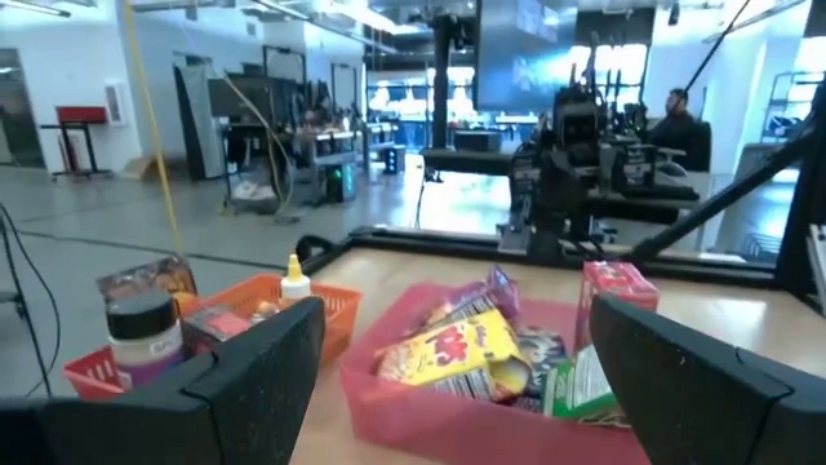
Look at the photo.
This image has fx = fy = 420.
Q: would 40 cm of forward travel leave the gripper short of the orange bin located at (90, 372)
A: No
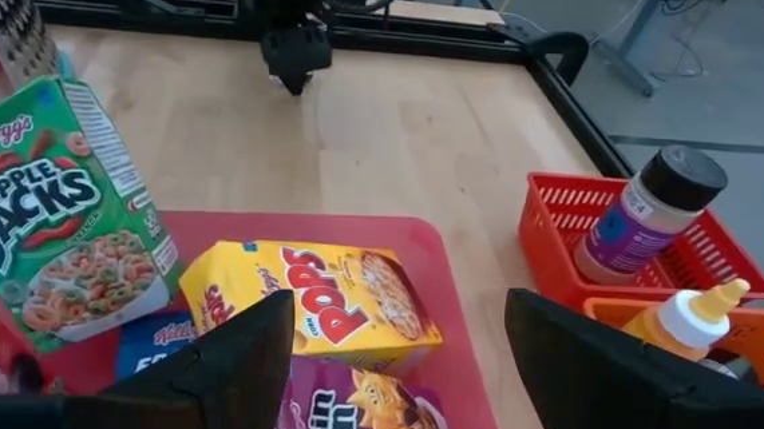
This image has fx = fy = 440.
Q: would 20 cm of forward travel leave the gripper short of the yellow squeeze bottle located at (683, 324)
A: No
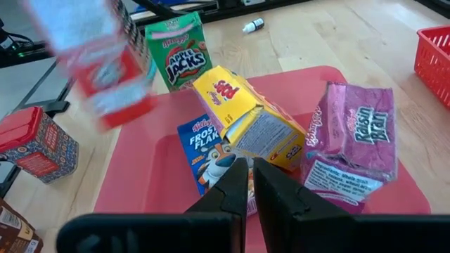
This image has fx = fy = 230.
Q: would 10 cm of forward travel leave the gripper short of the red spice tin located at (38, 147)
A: Yes
